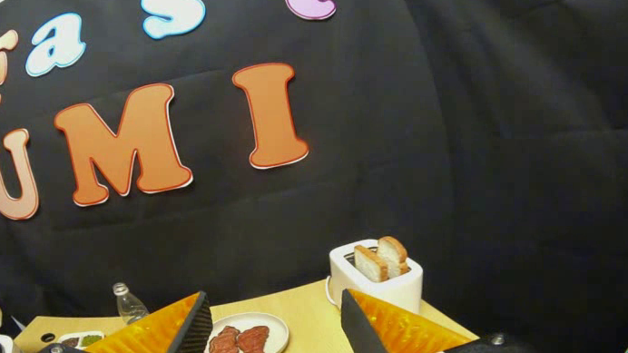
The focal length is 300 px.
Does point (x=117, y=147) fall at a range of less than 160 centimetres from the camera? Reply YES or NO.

YES

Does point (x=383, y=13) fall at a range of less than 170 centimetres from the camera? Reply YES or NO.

YES

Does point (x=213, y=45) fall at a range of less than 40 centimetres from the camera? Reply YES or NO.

NO

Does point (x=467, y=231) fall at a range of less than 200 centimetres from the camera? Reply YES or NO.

YES

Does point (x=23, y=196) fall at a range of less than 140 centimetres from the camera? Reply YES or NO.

YES

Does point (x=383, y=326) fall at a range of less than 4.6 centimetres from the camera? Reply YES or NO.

NO

